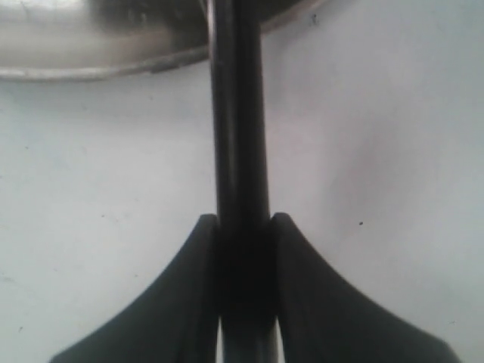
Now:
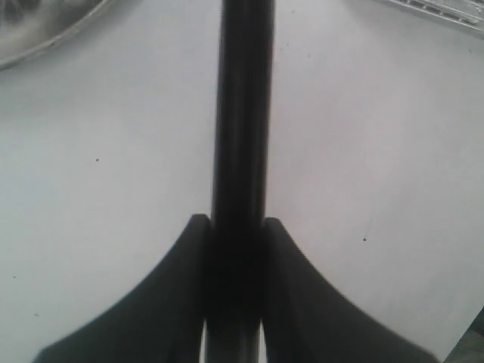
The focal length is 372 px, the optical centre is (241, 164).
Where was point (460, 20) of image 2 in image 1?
out of view
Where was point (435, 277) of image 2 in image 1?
out of view
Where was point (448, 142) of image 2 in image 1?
out of view
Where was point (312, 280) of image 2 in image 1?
on the gripper
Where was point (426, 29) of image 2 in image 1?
out of view
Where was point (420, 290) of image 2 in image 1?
out of view
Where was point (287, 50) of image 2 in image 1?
out of view
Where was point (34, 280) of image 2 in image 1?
hidden
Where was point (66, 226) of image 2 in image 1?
hidden
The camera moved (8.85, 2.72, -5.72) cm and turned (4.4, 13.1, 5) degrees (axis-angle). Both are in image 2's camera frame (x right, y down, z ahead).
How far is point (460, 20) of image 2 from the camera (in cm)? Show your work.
Match in image 1: out of view, so can't triangulate
Estimated depth ≈ 26.7 cm
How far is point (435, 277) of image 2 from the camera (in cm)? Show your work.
Match in image 1: out of view, so can't triangulate
Estimated depth ≈ 32.3 cm
